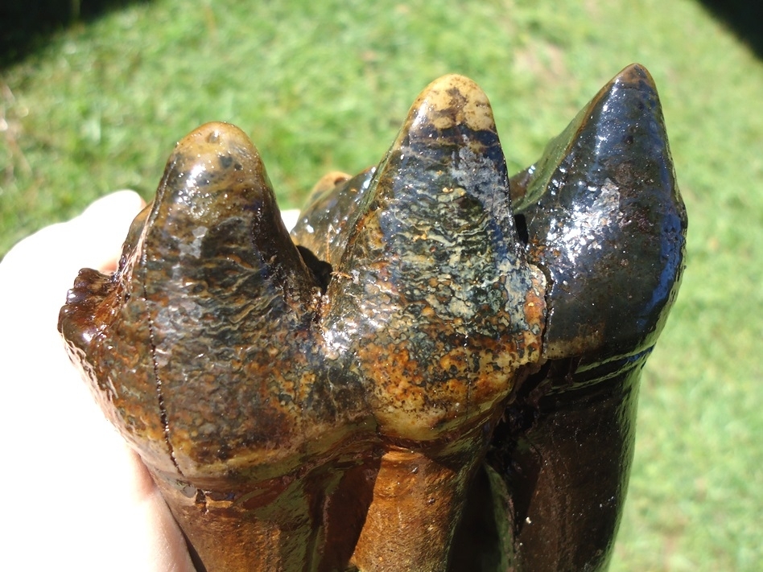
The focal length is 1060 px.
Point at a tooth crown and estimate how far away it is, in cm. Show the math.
Position in the image: (607, 224)
Endpoints: (600, 359), (619, 74)
Size in pixels = sqrt((619 - 600)^2 + (359 - 74)^2) = 286 px
Real size: about 4.4 cm
Distance from the camera = focal length * real size / size in pixels = 1060 * 4.4 / 286 = 16.3 cm
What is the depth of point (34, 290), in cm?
19.6
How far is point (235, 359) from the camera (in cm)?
14.7
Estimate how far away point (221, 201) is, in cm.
14.6
